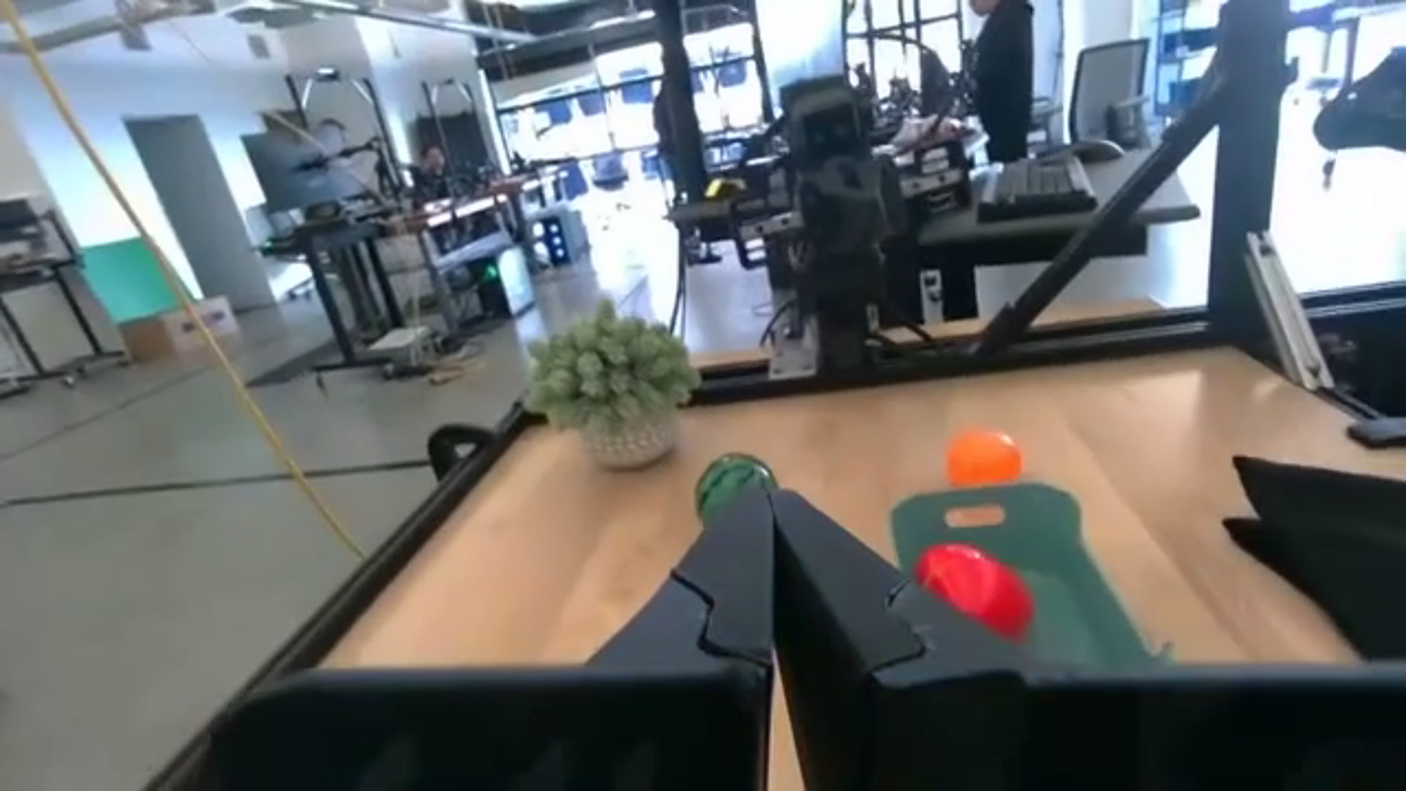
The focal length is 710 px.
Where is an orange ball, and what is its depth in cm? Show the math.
Position in the image: (983, 460)
Edges: (947, 458), (1020, 458)
Size in the image = 1020 − 947 = 73 px
Actual size ≈ 4.9 cm
Depth = focal length × actual size ÷ size in the image = 710 × 4.9 ÷ 73 = 47.7 cm
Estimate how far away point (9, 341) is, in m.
4.71
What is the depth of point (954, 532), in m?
0.42
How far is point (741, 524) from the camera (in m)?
0.09
